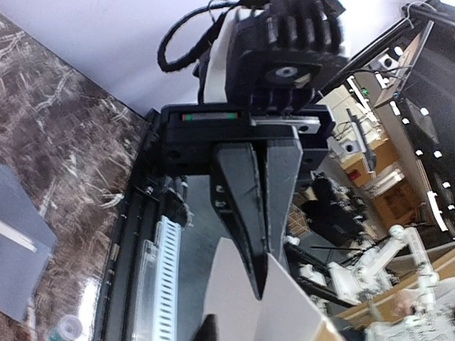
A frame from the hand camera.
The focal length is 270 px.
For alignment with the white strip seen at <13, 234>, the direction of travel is left.
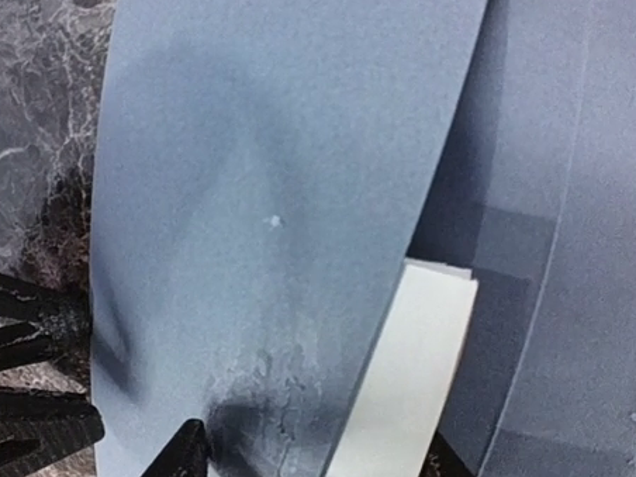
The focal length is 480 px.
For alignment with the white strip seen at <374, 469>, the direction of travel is right.
